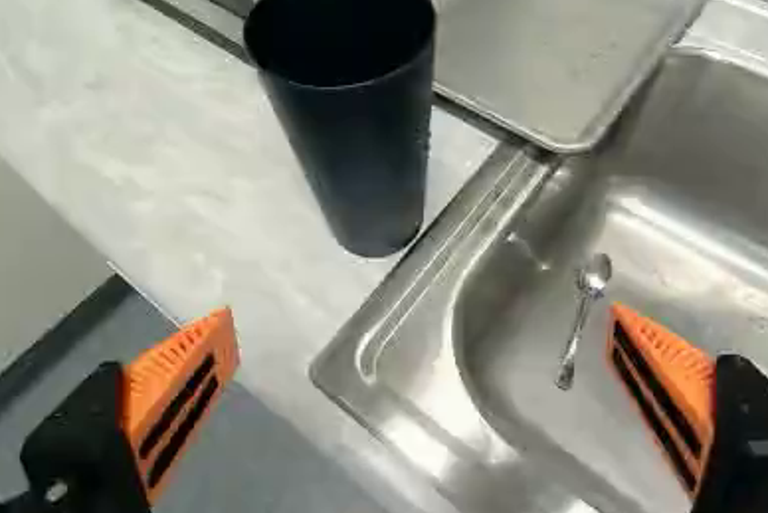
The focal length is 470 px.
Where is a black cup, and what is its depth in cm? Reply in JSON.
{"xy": [341, 40], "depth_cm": 26.4}
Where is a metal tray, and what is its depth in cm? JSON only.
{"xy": [561, 2], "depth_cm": 49.3}
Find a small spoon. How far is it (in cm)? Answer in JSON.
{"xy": [594, 274], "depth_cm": 53.9}
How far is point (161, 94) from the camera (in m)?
0.425
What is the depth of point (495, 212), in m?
0.353
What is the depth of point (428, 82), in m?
0.228
